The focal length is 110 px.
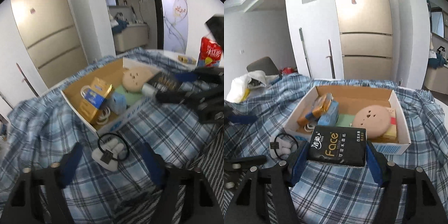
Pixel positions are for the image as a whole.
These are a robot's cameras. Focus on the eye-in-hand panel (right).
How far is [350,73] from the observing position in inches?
43.61

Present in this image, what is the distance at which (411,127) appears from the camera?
0.701ft

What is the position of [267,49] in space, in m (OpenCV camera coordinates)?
(-1.848, -1.697, 2.045)

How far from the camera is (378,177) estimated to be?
0.07m

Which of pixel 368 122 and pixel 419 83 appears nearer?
pixel 368 122

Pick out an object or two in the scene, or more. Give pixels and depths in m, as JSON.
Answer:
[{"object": "open cardboard box", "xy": [396, 103], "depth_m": 0.235}]

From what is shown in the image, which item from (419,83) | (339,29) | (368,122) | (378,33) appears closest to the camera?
(368,122)

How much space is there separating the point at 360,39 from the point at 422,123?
3.179ft

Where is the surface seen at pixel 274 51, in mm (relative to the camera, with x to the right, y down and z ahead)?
(-1746, -1754, 2267)

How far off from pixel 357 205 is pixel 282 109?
32.6cm

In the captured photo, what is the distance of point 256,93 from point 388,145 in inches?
19.79

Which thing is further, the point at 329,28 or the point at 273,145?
the point at 329,28

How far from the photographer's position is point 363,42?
849mm

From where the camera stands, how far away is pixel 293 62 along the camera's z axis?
10.294ft

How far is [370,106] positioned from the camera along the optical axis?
0.22m

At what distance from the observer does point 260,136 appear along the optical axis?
22.6cm

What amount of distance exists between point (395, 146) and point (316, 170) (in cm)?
14.3

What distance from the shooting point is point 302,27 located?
1213 millimetres
